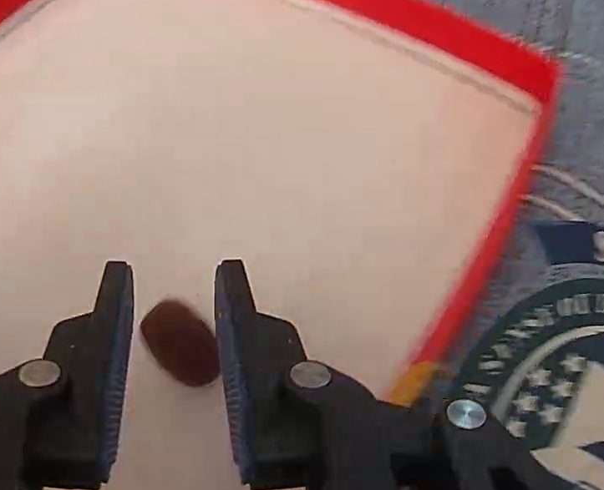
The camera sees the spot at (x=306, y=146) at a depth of 7.5 inches.
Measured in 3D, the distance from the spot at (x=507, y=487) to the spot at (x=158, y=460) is 4.2 inches.
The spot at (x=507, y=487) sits 2.7 inches from the camera.
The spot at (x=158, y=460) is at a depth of 5.5 inches.
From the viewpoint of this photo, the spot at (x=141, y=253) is 6.7 inches away.
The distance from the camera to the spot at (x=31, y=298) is 6.4 inches.
